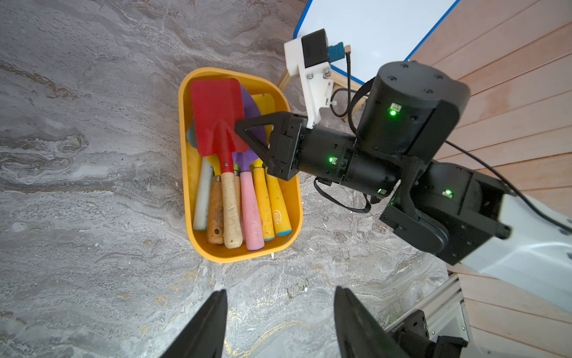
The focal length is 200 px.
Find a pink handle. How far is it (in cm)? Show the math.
Location: (251, 214)
Endpoints: (244, 171), (255, 249)
Apparent span = √((255 − 244)² + (249 − 171)²) = 79 px
Actual span ≈ 10.2 cm
Distance from the camera = focal length × actual span ÷ apparent span = 200 × 10.2 ÷ 79 = 25.8 cm
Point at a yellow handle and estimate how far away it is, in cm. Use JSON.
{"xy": [261, 190], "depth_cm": 29.6}
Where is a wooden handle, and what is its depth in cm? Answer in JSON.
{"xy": [233, 235], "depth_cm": 26.3}
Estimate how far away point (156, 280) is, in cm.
26.4
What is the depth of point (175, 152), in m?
0.297
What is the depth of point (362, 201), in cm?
45.9
